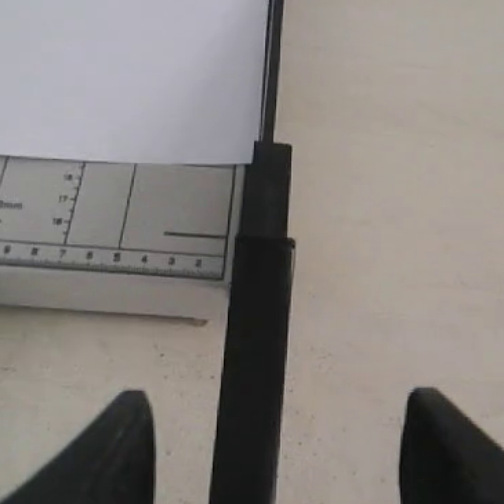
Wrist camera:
the paper @ 55,66 distance along gripper axis (cm)	21
the paper @ 55,66 sideways correction (cm; positive means right)	-10
vertical error from the gripper axis to the paper @ 55,66, wrist view (cm; count down as positive)	-4
